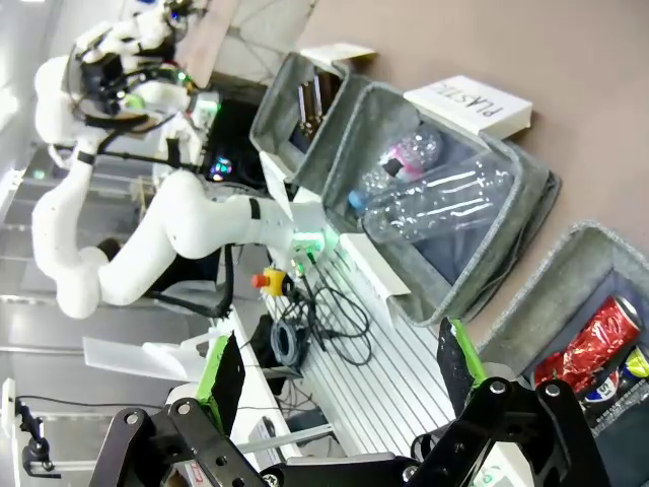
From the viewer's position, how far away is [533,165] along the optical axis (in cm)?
34.3

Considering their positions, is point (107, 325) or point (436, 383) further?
point (107, 325)

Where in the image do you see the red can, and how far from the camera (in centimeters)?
[598, 340], 27.6 centimeters

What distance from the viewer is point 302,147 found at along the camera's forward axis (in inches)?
31.04

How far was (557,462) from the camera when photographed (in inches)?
2.76

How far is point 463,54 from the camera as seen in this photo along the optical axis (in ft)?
1.530

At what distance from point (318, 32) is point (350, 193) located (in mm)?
482

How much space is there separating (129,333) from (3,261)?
1492mm

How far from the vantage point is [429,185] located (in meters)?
0.478

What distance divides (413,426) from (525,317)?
0.440 meters

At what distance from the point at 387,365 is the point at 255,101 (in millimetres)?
1560

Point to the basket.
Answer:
(553,275)

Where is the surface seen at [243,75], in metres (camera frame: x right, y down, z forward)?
(-0.443, -0.952, 1.838)

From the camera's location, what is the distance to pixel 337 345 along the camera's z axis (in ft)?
2.894

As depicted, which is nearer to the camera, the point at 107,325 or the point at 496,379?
the point at 496,379

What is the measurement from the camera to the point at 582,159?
13.16 inches

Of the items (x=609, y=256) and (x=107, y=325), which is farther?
(x=107, y=325)

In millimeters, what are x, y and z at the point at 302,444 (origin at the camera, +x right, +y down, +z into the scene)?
(-57, 493, 852)

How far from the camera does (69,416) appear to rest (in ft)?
6.932
